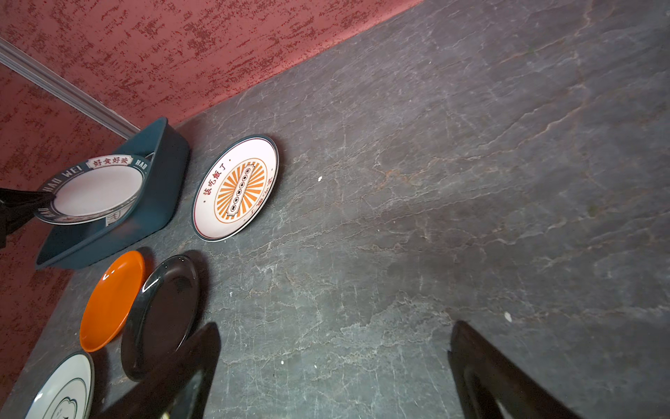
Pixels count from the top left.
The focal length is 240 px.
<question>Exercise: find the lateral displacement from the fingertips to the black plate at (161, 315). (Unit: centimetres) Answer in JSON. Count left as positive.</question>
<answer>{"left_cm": 24.3}</answer>
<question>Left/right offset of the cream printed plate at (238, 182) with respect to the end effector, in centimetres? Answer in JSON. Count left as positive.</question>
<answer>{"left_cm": 14.9}</answer>
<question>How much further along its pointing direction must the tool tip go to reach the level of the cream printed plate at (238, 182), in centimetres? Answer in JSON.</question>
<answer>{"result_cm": 30.4}</answer>
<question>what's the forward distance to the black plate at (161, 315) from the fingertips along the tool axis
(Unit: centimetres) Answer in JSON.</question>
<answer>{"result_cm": 17.8}</answer>
